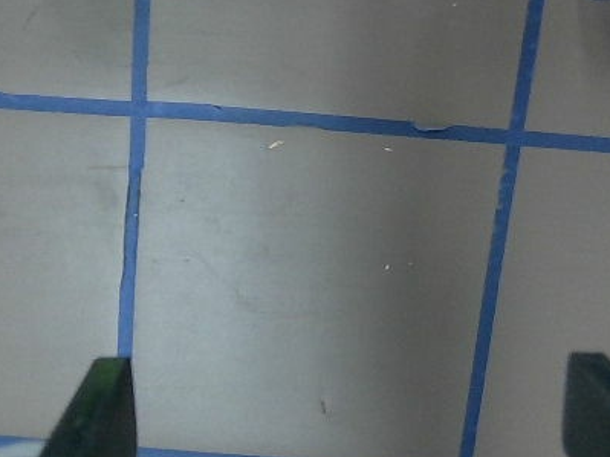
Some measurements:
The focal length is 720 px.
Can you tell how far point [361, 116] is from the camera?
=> approximately 44.9 centimeters
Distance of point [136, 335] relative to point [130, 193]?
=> approximately 9.7 centimeters
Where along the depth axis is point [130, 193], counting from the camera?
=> approximately 45.9 centimeters
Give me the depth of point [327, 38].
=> approximately 43.8 centimeters
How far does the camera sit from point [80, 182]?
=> approximately 45.7 centimeters
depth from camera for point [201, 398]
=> approximately 49.2 centimeters
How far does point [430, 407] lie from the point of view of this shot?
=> approximately 49.5 centimeters
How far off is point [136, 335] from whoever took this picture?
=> approximately 48.1 centimeters
